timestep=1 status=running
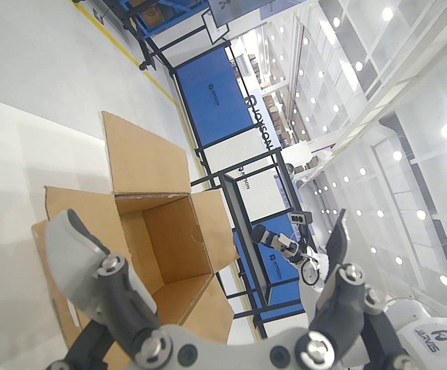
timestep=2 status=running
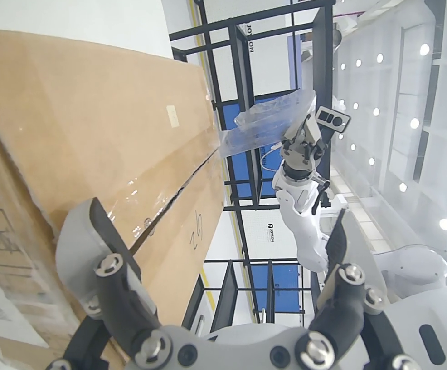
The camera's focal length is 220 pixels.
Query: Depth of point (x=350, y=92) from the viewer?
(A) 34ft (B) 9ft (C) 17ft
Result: (C) 17ft
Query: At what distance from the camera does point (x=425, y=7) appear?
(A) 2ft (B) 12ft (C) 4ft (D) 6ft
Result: (B) 12ft
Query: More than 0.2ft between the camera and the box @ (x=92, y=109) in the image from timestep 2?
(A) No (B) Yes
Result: (B) Yes
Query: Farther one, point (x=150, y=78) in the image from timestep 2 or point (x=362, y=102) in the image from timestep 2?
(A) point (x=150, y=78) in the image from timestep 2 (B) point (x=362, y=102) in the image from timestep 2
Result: (B) point (x=362, y=102) in the image from timestep 2
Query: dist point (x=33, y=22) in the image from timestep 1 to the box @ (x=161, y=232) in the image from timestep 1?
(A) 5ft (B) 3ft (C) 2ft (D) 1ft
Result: (A) 5ft
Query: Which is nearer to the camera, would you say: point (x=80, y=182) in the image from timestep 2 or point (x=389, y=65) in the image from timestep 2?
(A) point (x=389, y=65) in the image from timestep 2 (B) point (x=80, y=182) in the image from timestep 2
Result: (B) point (x=80, y=182) in the image from timestep 2
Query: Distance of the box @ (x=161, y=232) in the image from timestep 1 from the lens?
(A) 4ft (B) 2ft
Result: (B) 2ft
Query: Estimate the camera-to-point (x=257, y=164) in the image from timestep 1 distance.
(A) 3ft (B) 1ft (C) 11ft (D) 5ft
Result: (C) 11ft
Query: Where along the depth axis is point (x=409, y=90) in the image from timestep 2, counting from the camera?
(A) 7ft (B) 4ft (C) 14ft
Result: (C) 14ft
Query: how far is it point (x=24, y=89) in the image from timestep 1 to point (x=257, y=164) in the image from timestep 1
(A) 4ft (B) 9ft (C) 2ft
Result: (B) 9ft
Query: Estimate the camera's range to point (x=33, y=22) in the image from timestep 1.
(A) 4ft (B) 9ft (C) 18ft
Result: (A) 4ft
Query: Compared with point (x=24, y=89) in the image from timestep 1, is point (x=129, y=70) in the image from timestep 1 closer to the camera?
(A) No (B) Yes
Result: (A) No
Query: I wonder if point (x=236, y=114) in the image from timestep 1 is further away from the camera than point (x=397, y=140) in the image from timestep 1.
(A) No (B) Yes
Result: (A) No
